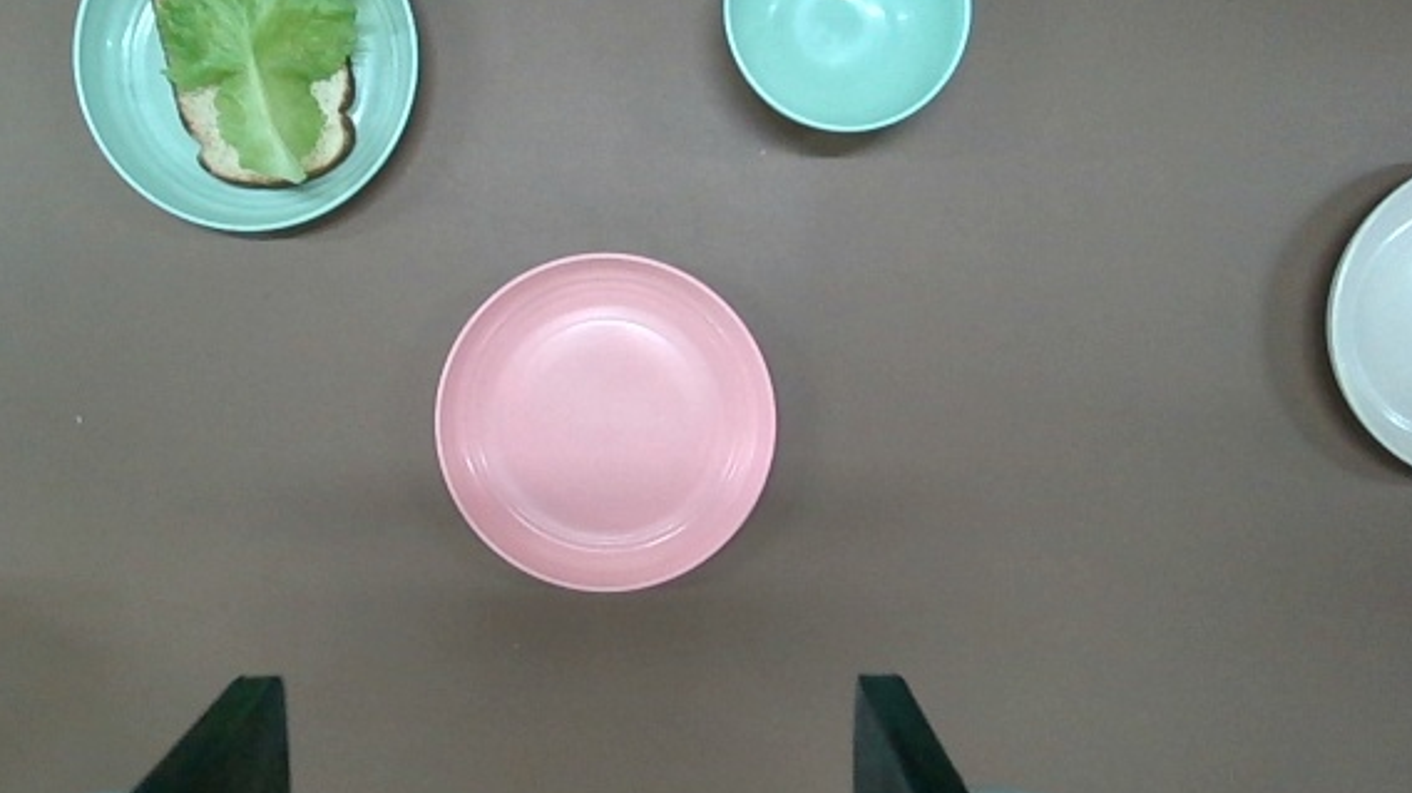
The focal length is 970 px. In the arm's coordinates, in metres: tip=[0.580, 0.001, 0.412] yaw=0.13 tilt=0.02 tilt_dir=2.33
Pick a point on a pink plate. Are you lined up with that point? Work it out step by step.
Pink plate: at (607, 421)
Where the gripper would land: (626, 387)
Error right in the image ≈ -0.012 m
Error up in the image ≈ -0.020 m
Image right, in the arm's axes = (cos(yaw), sin(yaw)) = (cos(0.13), sin(0.13)) = (0.992, 0.130)
Image up, in the arm's axes = (-sin(yaw), cos(yaw)) = (-0.130, 0.992)
Move = error right × image right + error up × image up = -0.012 × (0.992, 0.130) + (-0.020) × (-0.130, 0.992) = (-0.009, -0.021) m
Goal = tip + move = (0.580, 0.001) + (-0.009, -0.021) = (0.571, -0.020) m
Length of the move = √((-0.009)² + (-0.021)²) = 0.023 m
Lined up (within 0.02 m)? 0.023 ≥ 0.02, so no
